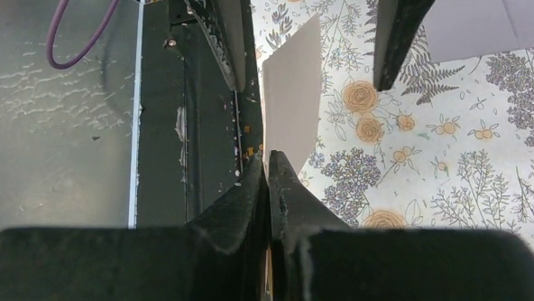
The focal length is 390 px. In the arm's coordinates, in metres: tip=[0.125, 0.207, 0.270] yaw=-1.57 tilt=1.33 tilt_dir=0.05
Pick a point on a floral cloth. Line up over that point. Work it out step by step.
Floral cloth: at (500, 143)
Spot straight below the gripper: (324, 246)
Error right in the picture ≈ 0.182 m
Error up in the picture ≈ 0.094 m
Picture right, in the arm's axes = (cos(yaw), sin(yaw)) = (cos(-1.57), sin(-1.57)) = (0.001, -1.000)
Picture up, in the arm's axes = (-sin(yaw), cos(yaw)) = (1.000, 0.001)
Move = error right × picture right + error up × picture up = 0.182 × (0.001, -1.000) + 0.094 × (1.000, 0.001) = (0.094, -0.182) m
Goal = tip + move = (0.125, 0.207) + (0.094, -0.182) = (0.219, 0.025) m
Distance to move = √(0.094² + (-0.182)²) = 0.205 m
Lined up already (within 0.02 m)? 0.205 ≥ 0.02, so no
